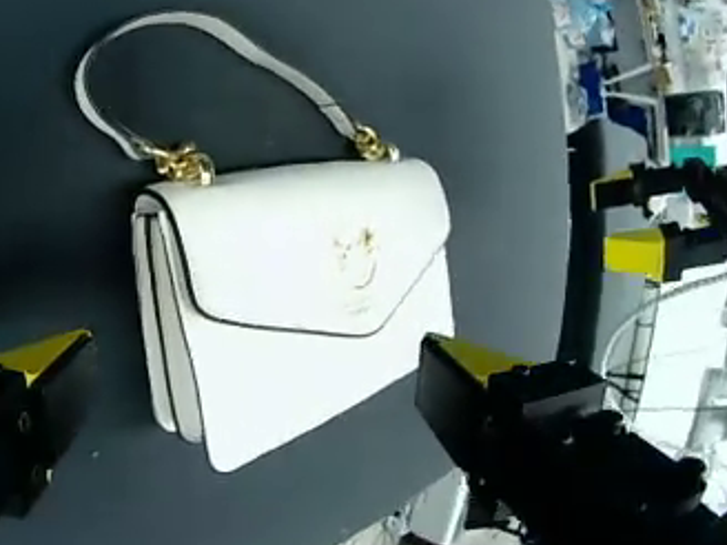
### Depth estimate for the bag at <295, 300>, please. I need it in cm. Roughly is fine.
22 centimetres

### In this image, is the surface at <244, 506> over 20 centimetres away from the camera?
Yes

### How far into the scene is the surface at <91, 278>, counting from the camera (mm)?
195 millimetres

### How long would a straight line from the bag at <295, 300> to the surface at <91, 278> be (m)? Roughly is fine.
0.10 metres

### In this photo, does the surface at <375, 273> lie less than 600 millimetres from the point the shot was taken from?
Yes

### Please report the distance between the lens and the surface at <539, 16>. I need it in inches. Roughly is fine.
25 inches

